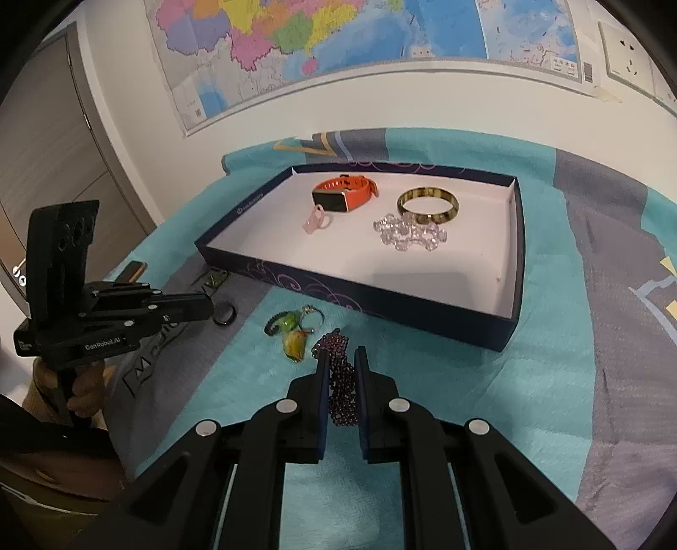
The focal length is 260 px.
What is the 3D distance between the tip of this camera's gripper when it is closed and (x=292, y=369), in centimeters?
4.5

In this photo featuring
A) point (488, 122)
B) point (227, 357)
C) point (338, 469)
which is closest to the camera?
point (338, 469)

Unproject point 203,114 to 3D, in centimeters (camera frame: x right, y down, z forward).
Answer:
(-35.4, -46.3, 49.0)

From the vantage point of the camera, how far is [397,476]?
0.10 m

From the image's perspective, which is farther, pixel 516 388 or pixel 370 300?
pixel 370 300

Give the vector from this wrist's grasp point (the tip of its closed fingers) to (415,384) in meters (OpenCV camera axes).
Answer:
(0.041, 0.015, 0.005)

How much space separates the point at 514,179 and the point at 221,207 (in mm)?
422

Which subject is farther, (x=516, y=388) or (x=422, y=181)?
(x=422, y=181)

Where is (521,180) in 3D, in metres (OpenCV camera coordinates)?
(0.238, -0.148, 0.256)

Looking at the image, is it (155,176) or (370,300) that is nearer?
(370,300)

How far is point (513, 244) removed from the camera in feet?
0.57

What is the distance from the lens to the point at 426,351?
14.5 cm

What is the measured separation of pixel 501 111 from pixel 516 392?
34.2cm

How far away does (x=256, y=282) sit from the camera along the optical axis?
8.96 inches

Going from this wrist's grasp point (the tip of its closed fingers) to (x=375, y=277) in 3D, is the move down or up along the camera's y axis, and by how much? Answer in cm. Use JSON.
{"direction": "up", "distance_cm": 4.8}

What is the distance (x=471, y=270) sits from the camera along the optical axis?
6.92 inches

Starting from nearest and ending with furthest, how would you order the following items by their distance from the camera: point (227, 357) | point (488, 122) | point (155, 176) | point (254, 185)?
1. point (227, 357)
2. point (488, 122)
3. point (254, 185)
4. point (155, 176)

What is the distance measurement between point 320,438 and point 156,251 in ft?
1.41

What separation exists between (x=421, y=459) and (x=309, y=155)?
19.36 inches

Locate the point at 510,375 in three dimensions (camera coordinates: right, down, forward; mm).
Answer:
(96, 47, 118)

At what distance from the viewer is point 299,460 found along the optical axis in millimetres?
66

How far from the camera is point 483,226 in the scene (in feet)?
0.67

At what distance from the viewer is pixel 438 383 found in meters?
0.13

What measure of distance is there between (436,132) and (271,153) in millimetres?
330

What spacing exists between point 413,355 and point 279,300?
0.11 metres

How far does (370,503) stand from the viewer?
0.311 feet

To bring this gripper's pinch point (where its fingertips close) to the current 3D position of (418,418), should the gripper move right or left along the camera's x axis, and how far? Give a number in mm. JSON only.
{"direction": "right", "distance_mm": 23}
